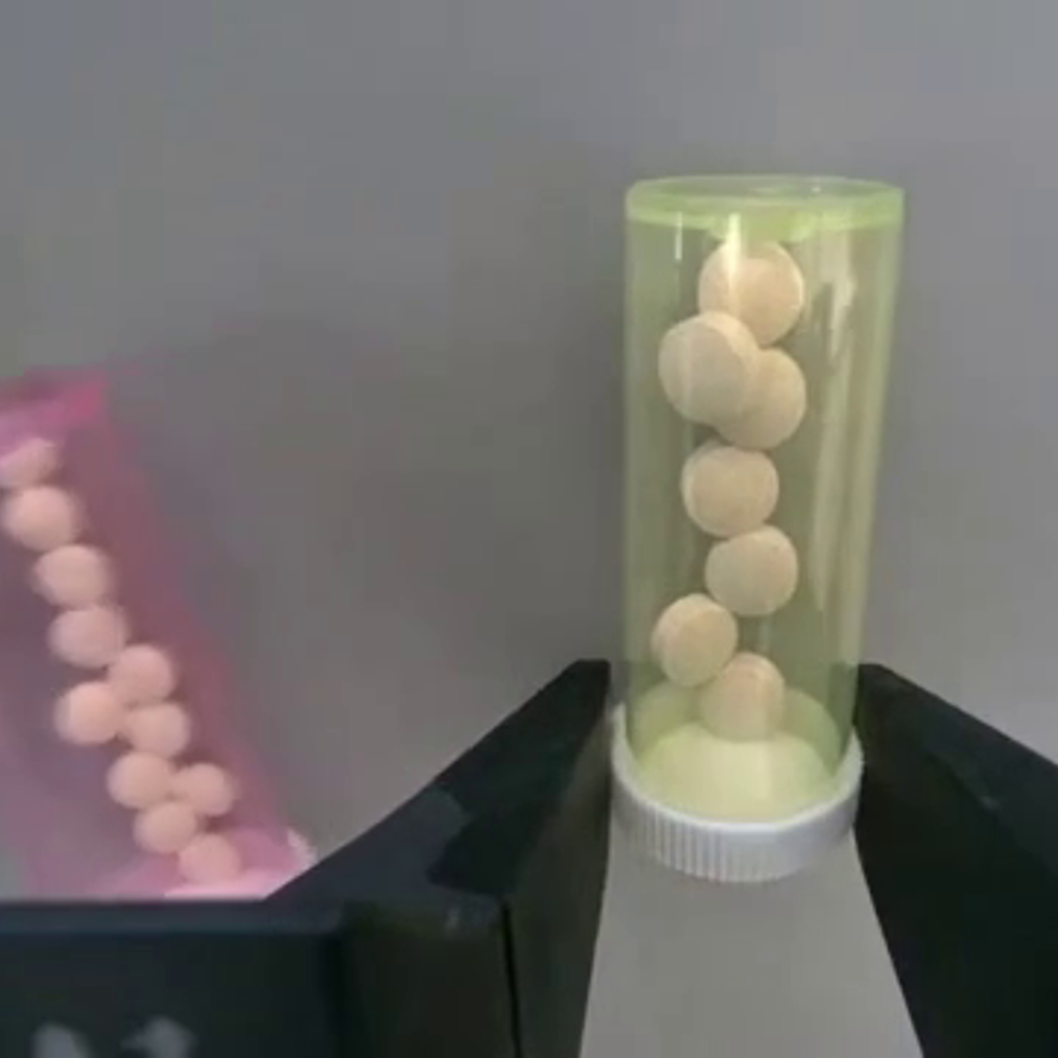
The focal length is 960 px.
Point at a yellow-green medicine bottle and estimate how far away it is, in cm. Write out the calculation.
Position in the image: (747, 501)
Opposite edges: (626, 525), (867, 530)
Span in pixels = √((867 - 626)² + (530 - 525)²) = 241 px
True span ≈ 2.1 cm
Distance from the camera = focal length · true span / span in pixels = 960 · 2.1 / 241 = 8.4 cm
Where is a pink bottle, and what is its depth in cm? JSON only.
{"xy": [80, 662], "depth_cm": 9.5}
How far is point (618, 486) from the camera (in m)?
0.101
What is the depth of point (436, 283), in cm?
9.1
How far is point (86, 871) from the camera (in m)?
0.102
